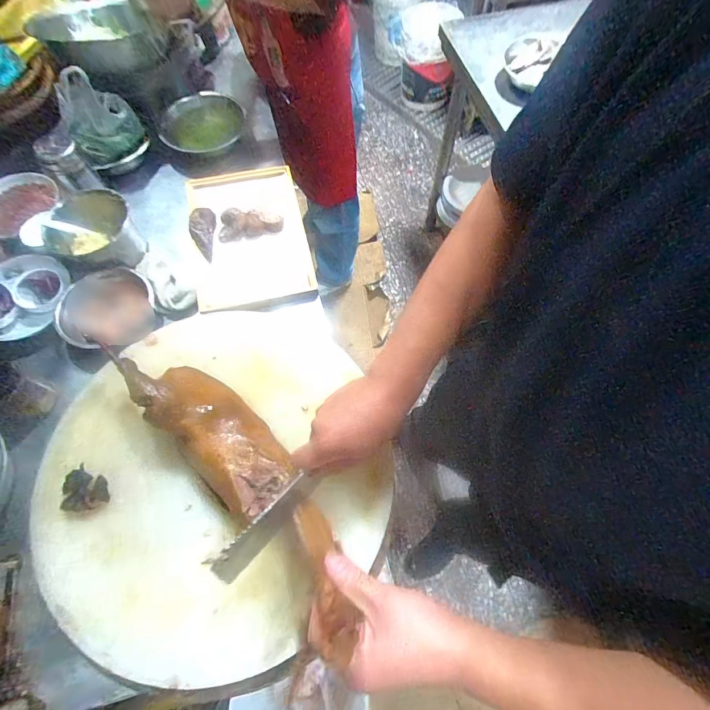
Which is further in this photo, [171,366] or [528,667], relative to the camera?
[171,366]

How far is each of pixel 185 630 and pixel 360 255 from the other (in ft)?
4.69

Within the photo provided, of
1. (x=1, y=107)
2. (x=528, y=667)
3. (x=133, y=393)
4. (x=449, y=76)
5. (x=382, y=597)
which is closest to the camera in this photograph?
(x=528, y=667)

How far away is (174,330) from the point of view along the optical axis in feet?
1.97

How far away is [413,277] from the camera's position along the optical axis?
1.65 m

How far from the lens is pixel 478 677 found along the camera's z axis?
1.007 ft

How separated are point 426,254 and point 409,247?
0.08 meters

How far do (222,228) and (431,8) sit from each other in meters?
1.69

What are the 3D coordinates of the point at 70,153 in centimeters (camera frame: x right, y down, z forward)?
(-53.8, -38.1, 73.5)

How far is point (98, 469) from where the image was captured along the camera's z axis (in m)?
0.51

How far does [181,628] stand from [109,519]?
163mm

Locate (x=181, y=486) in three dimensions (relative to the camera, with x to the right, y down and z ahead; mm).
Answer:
(-224, 169, 502)

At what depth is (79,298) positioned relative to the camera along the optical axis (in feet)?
2.32

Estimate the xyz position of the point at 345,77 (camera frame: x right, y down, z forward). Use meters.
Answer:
(-0.029, -0.863, 1.208)

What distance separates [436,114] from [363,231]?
0.80 metres

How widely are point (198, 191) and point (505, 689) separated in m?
0.92

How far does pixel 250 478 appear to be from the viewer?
46.9cm

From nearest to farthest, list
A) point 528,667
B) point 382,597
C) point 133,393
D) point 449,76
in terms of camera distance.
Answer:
point 528,667 < point 382,597 < point 133,393 < point 449,76

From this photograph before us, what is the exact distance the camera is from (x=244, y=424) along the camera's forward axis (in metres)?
0.51

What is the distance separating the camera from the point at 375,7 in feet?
6.05

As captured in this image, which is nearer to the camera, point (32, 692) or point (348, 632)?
point (348, 632)

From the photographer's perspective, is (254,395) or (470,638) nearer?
(470,638)

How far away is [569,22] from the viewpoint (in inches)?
43.33
